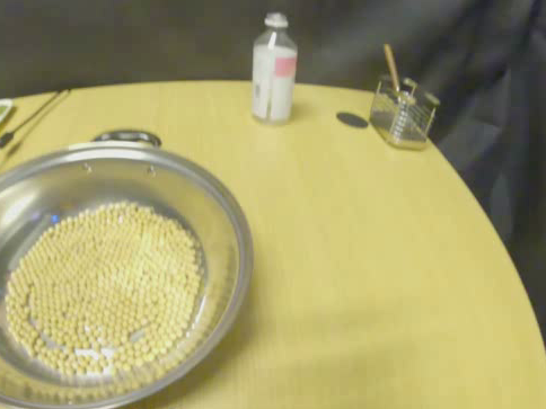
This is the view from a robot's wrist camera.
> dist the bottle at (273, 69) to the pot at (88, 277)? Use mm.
350 millimeters
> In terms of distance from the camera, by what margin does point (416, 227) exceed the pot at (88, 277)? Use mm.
153 millimeters
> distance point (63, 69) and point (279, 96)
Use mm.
357 millimeters
